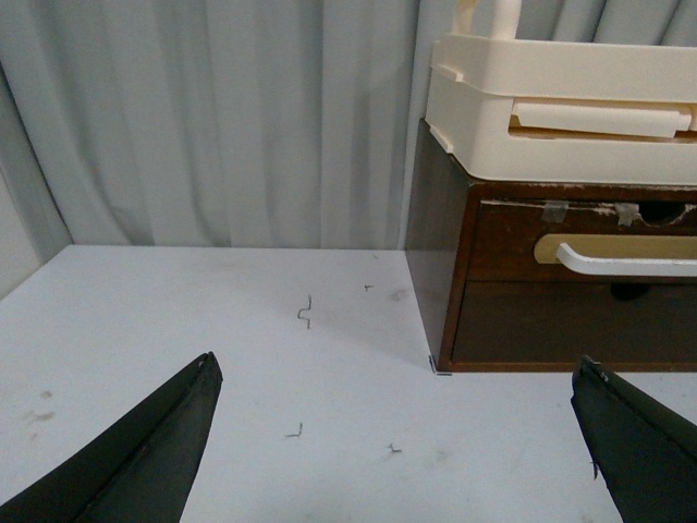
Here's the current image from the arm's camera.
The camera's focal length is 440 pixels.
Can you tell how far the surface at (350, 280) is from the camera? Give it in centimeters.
63 centimeters.
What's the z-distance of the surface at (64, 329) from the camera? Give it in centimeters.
53 centimeters.
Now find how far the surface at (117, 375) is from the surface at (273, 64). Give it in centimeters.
41 centimeters.
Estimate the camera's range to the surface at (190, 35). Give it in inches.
21 inches.
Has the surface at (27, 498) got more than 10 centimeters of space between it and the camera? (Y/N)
N.
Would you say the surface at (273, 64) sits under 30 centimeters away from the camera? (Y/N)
N.
